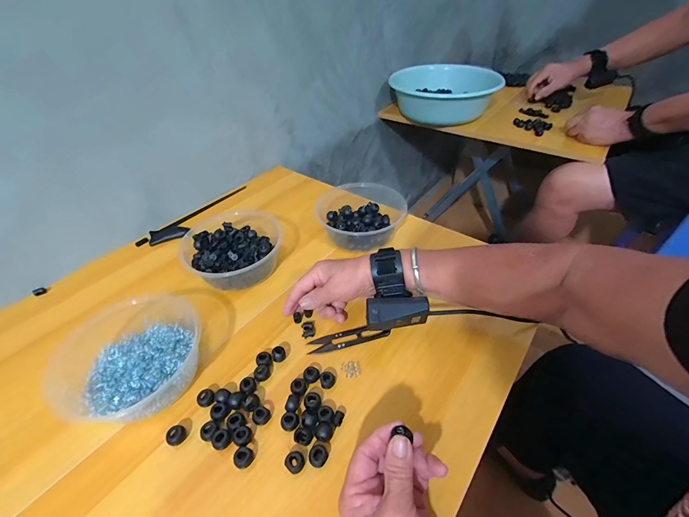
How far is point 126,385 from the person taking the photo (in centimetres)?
33.1

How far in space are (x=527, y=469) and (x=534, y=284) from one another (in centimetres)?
51.0

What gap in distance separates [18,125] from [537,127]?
942 millimetres

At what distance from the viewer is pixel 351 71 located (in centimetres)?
77.7

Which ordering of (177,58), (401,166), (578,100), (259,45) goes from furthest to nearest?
(401,166), (578,100), (259,45), (177,58)

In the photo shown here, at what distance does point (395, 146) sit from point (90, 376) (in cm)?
98.8

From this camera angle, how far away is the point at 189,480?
0.958ft

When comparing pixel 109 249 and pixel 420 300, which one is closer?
pixel 420 300

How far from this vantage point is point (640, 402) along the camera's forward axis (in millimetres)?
359

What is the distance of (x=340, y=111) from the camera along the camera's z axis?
2.621 ft

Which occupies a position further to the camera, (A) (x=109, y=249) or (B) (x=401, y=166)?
(B) (x=401, y=166)

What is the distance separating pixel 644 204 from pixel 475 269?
1.847 feet

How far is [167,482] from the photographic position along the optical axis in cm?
29.0

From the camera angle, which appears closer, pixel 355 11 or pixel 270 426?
pixel 270 426

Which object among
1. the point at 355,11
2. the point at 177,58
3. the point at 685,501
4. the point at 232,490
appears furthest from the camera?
the point at 355,11

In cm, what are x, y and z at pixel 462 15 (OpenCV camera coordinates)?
(38.1, -78.6, 104.9)

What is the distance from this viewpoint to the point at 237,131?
2.066 feet

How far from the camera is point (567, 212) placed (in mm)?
737

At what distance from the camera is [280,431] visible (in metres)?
0.317

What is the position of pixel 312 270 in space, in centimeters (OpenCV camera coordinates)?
(-3.8, 1.5, 39.6)

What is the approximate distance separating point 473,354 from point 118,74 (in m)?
0.609

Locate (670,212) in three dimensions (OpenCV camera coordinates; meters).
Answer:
(0.627, -0.089, 0.623)

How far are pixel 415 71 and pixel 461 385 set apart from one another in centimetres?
83.2
